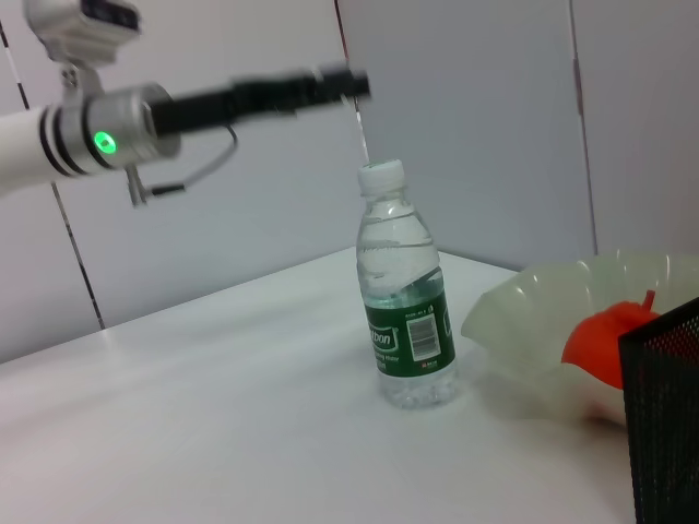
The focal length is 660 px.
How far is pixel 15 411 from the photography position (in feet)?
2.049

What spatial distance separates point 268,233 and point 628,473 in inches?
24.20

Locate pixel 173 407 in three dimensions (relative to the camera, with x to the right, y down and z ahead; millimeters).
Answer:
(-156, 123, 567)

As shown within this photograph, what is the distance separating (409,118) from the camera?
2.704ft

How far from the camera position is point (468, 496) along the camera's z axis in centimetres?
37.9

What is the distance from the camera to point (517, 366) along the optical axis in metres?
0.468

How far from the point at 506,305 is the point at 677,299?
0.128 m

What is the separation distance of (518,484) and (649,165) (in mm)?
295

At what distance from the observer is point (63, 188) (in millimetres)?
777

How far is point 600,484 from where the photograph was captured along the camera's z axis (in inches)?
14.45

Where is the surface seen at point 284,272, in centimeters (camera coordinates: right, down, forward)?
(-9.8, 1.2, 89.9)

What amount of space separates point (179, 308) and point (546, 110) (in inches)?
19.56

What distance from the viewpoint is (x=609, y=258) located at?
539 millimetres

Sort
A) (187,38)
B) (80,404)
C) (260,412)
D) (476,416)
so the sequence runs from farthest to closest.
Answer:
(187,38)
(80,404)
(260,412)
(476,416)

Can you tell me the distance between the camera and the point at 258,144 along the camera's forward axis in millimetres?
871

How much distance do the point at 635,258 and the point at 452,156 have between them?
287 mm

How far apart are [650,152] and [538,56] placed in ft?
0.462

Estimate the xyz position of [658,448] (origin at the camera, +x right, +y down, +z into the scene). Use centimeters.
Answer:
(13.0, 8.0, 28.9)

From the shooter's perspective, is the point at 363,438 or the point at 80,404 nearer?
the point at 363,438

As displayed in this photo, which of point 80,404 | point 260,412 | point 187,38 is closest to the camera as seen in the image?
point 260,412

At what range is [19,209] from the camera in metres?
0.761

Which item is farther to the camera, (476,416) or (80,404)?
(80,404)

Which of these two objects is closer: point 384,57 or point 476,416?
point 476,416
